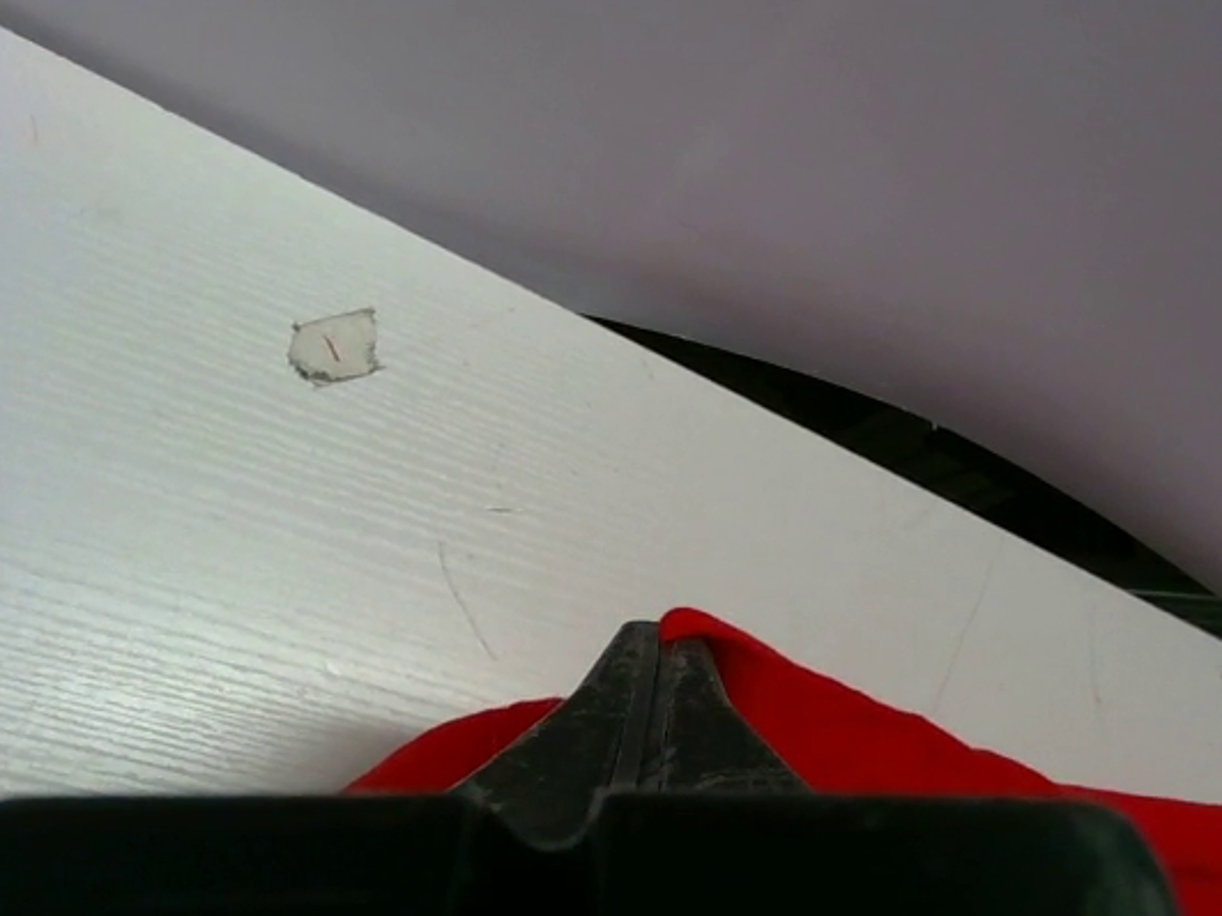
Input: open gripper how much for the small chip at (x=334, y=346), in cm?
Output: 2.7
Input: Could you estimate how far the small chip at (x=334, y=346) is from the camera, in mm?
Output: 275
